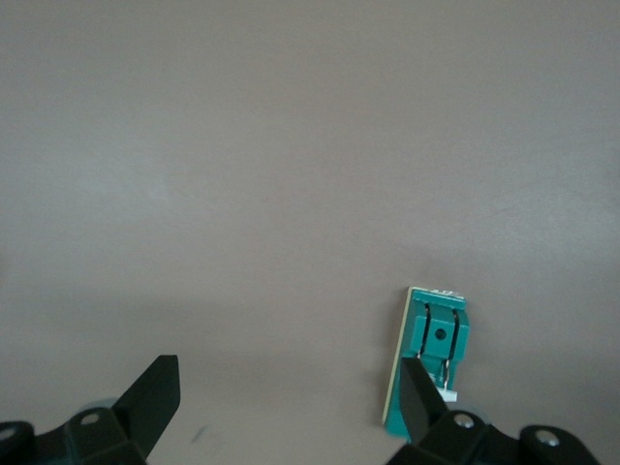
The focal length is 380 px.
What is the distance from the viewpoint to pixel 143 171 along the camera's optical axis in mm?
362

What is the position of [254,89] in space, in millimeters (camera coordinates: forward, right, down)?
(358, -56, -141)

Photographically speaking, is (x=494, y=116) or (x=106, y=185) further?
(x=106, y=185)

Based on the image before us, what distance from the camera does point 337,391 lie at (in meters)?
0.33

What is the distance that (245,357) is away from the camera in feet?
1.12

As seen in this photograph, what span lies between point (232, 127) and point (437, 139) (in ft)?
0.62

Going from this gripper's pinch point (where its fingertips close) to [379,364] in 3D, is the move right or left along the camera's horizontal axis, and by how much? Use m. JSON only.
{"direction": "right", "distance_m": 0.069}

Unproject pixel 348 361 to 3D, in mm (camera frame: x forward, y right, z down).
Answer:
(332, 31, 111)

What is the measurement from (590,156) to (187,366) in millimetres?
407

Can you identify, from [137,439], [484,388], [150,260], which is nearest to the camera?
[137,439]

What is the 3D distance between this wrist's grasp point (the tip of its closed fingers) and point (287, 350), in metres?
0.18

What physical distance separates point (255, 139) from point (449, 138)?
0.585ft

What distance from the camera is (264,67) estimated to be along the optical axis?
35.8cm

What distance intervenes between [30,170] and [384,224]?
1.157 ft

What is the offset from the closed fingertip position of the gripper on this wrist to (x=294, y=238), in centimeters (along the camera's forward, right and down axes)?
(18.0, -0.6, -6.0)

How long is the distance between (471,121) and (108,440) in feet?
1.14

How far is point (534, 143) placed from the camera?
33.2 cm

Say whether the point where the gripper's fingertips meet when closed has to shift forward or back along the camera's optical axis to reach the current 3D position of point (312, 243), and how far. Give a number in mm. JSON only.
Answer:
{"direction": "forward", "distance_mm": 178}

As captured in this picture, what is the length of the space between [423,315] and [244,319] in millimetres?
159

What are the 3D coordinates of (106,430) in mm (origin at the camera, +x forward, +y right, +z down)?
(101, -56, 53)

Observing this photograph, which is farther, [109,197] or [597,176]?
[109,197]

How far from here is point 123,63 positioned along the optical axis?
0.37 meters

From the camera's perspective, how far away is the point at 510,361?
320 mm

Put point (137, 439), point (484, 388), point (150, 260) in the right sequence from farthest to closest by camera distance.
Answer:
point (150, 260)
point (484, 388)
point (137, 439)

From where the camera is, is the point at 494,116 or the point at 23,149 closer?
the point at 494,116

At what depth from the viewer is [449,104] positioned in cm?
34.1

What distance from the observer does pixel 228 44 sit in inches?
14.30
